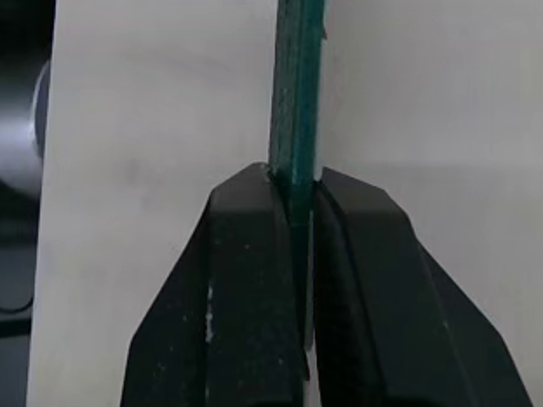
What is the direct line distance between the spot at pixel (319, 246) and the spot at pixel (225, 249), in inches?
0.6 inches
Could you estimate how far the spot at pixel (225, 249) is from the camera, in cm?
7.0 centimeters
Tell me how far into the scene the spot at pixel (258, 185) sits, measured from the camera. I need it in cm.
8.3 centimeters
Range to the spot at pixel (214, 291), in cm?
6.6 centimeters
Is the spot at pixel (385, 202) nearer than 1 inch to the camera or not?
no
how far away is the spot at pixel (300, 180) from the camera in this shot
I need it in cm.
8.4 centimeters
